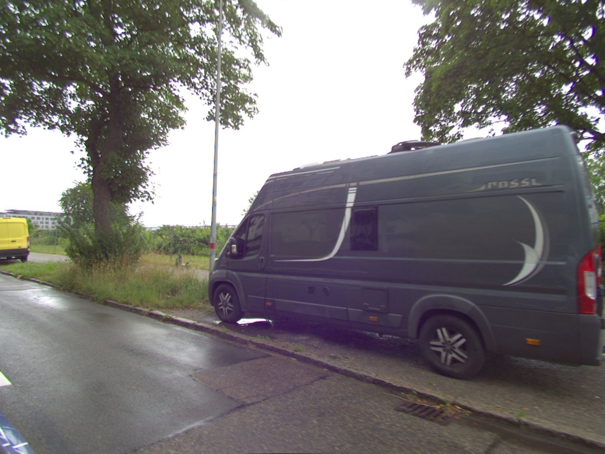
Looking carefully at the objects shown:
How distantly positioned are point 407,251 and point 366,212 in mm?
780

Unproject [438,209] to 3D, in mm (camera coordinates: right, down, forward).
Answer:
(1582, -205, 4454)

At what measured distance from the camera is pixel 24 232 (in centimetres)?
2055

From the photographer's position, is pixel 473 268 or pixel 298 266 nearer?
pixel 473 268

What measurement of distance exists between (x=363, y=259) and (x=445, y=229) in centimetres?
112

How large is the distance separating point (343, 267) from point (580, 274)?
8.48 feet

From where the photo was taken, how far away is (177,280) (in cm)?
985

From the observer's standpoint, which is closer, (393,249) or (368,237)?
(393,249)

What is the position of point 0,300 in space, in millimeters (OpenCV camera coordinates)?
(-6743, 1596, 8189)

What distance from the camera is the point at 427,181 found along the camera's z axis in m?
4.57

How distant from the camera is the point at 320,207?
217 inches

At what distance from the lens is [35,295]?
30.7 feet

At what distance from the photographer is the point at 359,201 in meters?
5.13

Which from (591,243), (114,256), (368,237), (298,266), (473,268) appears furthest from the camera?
(114,256)

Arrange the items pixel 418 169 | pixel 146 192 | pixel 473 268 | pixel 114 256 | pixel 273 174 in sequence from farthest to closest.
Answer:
pixel 146 192 → pixel 114 256 → pixel 273 174 → pixel 418 169 → pixel 473 268

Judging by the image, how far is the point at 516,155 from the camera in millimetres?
4016

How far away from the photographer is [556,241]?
3.73m

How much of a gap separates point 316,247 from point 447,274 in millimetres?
1904

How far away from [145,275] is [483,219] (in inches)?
320

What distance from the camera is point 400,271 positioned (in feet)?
15.4

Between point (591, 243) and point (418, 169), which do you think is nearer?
point (591, 243)

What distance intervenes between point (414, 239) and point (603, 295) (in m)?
1.81

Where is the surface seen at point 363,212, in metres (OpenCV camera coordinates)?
(0.81, -0.18, 5.10)
